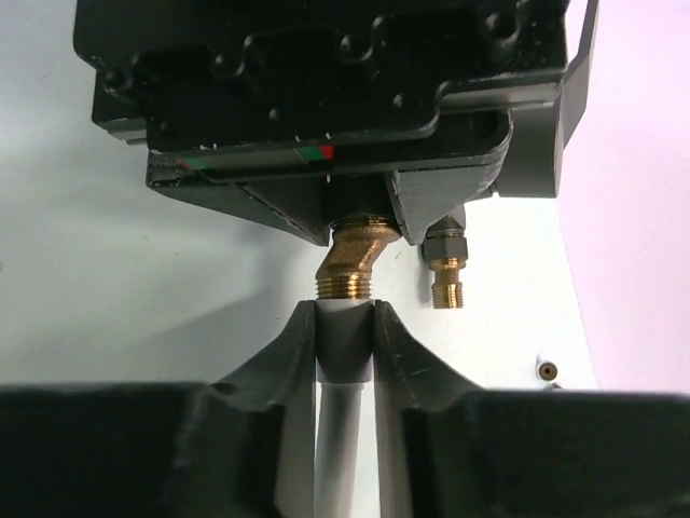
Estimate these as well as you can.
what is distance of pixel (566,421) to the camera
In cm, please.
Answer:
3.3
what is distance of the white hose at (340,453) to the camera
In cm, please.
Answer:
13.0
what is distance of pixel (309,92) to the camera
In cm, please.
Answer:
7.0
what is distance of pixel (467,123) to the camera
In cm, please.
Answer:
7.4
what is distance of pixel (66,335) to the camera
In cm, please.
Answer:
12.0
what is distance of pixel (342,254) to the camera
In cm, please.
Answer:
13.8
Let me know whether pixel (107,90) is farther from the camera than 11 cm.
Answer:
No.
